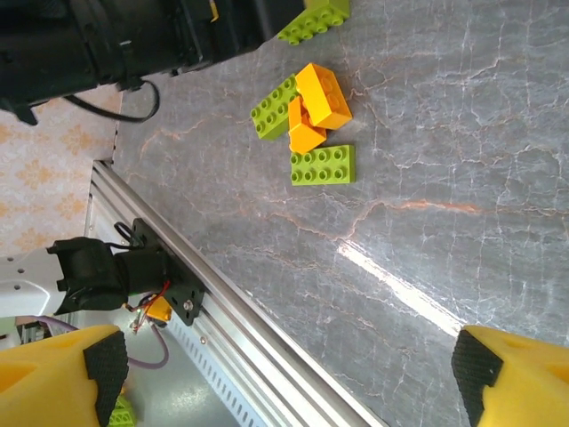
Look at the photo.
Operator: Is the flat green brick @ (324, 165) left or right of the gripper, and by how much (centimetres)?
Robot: right by 3.1 cm
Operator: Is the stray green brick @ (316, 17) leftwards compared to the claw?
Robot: no
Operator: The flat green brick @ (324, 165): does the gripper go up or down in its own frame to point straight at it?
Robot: down
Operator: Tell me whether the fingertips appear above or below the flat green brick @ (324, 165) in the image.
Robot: below
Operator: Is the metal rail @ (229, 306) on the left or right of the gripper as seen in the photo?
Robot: left
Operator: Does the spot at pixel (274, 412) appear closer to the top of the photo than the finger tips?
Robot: no
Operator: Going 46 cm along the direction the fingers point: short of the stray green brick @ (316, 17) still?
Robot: no
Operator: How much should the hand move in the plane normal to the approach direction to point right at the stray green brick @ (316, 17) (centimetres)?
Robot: right by 2.2 cm, then up by 9.1 cm
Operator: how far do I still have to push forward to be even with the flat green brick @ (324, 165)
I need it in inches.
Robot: 8.7 in
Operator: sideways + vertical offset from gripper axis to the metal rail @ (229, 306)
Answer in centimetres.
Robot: left by 7.1 cm, then down by 21.7 cm
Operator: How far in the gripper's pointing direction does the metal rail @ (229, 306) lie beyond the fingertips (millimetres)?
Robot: 260 mm
